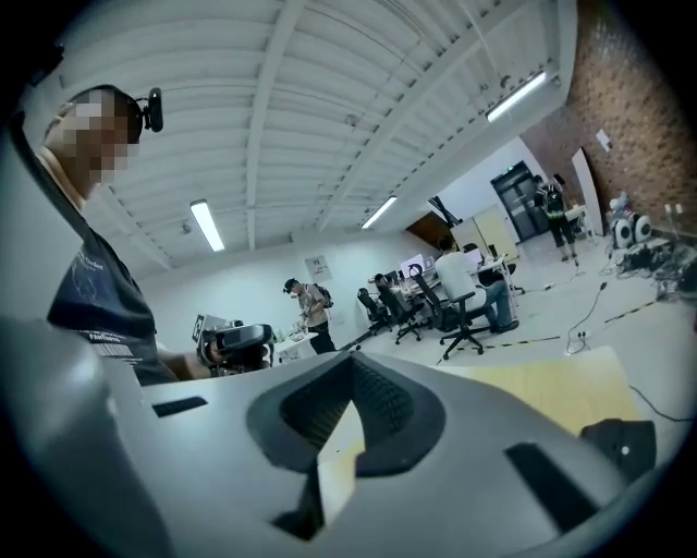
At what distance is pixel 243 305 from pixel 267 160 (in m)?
2.499

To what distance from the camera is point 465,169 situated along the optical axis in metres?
2.735

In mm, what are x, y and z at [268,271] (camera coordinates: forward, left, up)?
(3192, 1701, 51)

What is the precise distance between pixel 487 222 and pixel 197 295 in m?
7.618

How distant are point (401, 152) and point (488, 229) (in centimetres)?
395.9

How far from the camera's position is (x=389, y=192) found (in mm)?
3600

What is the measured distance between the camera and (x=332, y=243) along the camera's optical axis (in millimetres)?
4062

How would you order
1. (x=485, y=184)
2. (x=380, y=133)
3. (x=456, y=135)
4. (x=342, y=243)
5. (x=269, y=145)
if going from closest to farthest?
1. (x=269, y=145)
2. (x=380, y=133)
3. (x=456, y=135)
4. (x=342, y=243)
5. (x=485, y=184)

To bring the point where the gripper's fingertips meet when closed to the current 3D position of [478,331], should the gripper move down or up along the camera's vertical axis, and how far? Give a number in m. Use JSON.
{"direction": "down", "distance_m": 0.616}

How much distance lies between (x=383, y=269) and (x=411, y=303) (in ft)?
7.325

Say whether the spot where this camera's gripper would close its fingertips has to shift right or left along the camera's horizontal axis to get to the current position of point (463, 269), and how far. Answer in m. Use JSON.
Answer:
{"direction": "right", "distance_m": 1.198}

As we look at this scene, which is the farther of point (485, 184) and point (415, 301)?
point (485, 184)

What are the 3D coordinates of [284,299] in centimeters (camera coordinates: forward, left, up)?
(317.9, 133.6, -50.3)

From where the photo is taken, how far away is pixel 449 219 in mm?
5633

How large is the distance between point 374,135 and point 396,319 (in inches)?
108.86

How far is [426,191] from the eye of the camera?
11.818ft

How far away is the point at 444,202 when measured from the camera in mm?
6080

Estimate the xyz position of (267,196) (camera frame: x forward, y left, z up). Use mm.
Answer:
(2268, 1300, 1213)

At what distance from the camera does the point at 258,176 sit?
180.9 centimetres

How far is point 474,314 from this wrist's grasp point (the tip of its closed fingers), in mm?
1895

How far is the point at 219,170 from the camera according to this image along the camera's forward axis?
1418 millimetres

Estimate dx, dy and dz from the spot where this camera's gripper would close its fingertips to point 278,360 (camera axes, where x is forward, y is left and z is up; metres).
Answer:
(2.618, 1.346, -1.552)

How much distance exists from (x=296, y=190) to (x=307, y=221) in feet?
3.768

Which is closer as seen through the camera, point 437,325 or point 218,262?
point 437,325

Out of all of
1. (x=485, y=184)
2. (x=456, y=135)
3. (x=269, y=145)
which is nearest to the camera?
(x=269, y=145)

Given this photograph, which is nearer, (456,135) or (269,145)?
(269,145)

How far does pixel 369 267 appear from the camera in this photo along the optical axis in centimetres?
444.2
